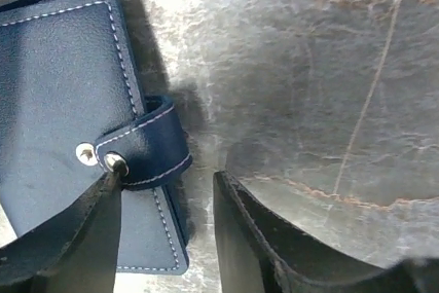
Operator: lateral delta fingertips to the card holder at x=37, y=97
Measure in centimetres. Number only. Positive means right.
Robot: -4.5
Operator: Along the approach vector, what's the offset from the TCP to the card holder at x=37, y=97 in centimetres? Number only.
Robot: 2.4
